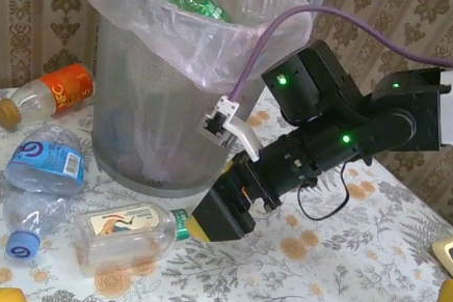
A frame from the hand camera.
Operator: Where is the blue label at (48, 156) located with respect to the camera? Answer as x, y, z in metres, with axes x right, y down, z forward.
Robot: (-0.221, 0.000, 0.513)
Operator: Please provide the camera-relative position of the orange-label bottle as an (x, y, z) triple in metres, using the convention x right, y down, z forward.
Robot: (-0.239, -0.114, 0.632)
